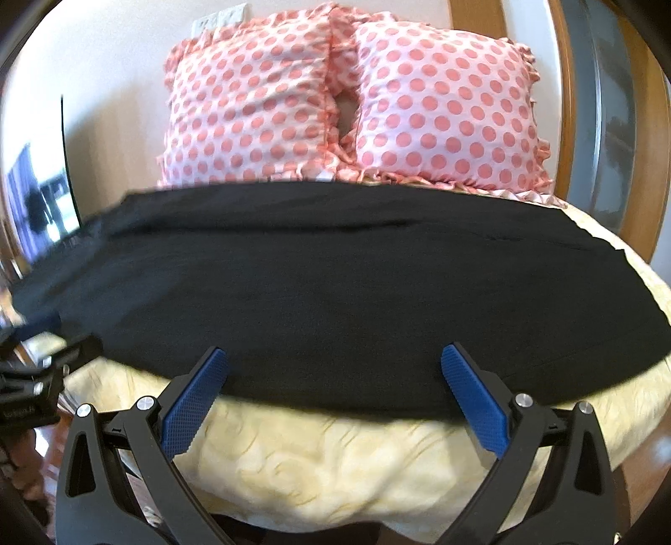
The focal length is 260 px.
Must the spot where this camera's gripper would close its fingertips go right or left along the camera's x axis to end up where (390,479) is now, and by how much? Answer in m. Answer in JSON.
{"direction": "right", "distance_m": 0.019}

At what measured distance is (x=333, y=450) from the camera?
8.4 cm

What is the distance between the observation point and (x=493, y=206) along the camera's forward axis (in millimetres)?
283

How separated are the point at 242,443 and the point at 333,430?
39 mm

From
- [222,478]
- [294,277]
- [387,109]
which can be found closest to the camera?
[222,478]

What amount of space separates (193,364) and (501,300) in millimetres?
189

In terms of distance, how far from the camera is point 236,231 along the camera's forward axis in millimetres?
263

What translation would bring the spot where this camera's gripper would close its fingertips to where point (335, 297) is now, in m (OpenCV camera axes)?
(-0.001, -0.022, 0.027)

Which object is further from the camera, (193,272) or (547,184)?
(547,184)

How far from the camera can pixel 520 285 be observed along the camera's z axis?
15.6 centimetres

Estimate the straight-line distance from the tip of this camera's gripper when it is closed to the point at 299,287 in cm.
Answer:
5.1

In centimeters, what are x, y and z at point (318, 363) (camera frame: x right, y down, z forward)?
(-0.8, 4.3, 11.8)

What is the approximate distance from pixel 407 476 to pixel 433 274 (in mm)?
131

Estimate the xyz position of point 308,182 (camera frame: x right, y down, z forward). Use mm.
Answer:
(-38, -131, 361)

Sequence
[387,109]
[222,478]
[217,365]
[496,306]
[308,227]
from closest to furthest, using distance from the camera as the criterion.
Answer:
[222,478]
[217,365]
[496,306]
[308,227]
[387,109]

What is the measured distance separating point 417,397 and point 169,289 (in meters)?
0.184

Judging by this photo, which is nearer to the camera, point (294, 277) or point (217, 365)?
point (217, 365)

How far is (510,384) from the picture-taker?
0.317 feet

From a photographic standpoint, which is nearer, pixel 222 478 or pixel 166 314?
pixel 222 478

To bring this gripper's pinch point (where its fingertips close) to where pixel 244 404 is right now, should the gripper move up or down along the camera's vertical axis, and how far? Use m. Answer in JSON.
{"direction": "down", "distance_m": 0.023}

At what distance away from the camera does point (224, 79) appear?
0.411 metres

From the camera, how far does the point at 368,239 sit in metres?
0.216

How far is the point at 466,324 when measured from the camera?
0.132 m

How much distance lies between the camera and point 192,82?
1.368 ft

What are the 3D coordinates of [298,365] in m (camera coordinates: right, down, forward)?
(-0.017, 0.044, 0.117)

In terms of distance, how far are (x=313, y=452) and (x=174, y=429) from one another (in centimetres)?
5.3

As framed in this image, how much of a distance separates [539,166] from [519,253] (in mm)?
421
